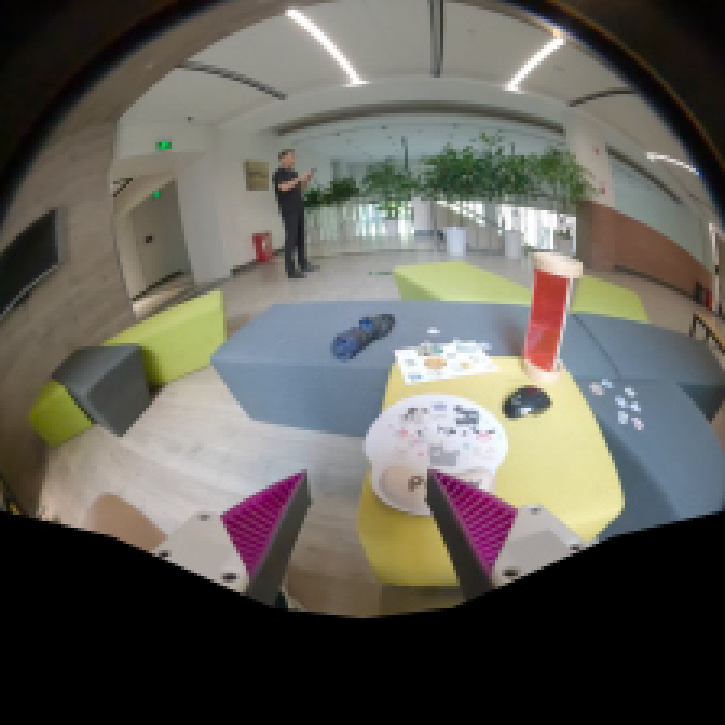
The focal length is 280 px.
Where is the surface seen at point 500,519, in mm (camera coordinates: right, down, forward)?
(56, 64, 92)

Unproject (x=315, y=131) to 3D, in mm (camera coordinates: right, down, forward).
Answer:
(-1109, -5397, 4872)

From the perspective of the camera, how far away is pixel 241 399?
3.490 feet

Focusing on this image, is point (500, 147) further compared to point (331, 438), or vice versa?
point (500, 147)

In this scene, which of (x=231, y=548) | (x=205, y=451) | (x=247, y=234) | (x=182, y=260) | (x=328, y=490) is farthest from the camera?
(x=182, y=260)

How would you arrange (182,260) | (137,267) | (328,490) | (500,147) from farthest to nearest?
(182,260) > (137,267) > (500,147) > (328,490)

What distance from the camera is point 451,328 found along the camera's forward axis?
0.863m

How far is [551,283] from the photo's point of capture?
0.430 meters

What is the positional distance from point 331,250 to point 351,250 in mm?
452

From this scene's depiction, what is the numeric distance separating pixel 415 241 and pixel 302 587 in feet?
18.190

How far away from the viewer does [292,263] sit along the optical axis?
3.372m

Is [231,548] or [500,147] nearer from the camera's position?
[231,548]

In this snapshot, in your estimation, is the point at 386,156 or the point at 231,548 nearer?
the point at 231,548

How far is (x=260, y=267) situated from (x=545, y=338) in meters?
5.071

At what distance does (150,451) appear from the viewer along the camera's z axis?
1.010 meters

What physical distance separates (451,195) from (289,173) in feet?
7.094

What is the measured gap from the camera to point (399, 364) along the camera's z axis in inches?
25.07

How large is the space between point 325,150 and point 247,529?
7.659 meters

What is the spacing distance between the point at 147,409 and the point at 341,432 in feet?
4.054

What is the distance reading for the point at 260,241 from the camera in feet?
15.969

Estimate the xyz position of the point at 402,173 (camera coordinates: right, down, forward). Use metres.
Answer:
(0.852, -4.016, 5.019)

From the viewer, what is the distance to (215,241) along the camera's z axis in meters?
4.107

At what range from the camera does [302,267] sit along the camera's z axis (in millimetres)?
3655
